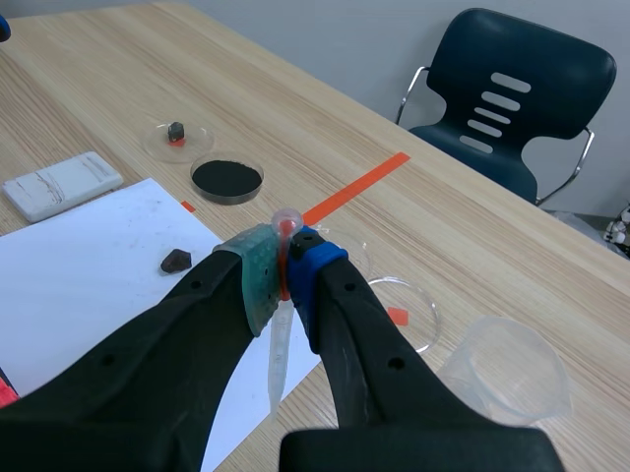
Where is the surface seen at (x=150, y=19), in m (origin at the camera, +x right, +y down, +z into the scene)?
(-0.341, -0.427, 0.756)

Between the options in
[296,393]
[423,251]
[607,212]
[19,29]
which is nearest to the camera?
[296,393]

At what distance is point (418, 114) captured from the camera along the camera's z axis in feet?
4.371

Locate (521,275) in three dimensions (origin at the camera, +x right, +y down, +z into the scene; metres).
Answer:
(0.242, 0.051, 0.464)

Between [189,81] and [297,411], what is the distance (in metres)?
0.541

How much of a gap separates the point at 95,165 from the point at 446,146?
1.020 m

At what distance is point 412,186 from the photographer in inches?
21.37

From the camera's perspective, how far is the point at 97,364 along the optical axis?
63mm

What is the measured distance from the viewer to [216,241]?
412 millimetres

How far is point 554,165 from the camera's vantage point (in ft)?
4.584

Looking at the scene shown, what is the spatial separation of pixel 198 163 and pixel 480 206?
1.274ft

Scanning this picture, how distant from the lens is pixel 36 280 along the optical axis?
34.2cm

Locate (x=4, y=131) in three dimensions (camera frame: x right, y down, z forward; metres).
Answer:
(-0.389, -0.126, 0.466)

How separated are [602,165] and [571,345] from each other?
1.451 meters

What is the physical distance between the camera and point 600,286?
0.475 meters

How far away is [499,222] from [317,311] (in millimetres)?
488

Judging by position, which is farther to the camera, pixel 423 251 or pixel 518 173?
pixel 518 173

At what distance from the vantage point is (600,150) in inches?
58.23

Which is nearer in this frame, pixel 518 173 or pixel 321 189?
pixel 321 189

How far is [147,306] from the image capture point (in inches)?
13.65

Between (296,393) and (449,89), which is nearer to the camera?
(296,393)

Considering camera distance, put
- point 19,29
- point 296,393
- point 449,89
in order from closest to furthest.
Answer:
point 296,393
point 19,29
point 449,89

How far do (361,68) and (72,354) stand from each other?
3.914 feet
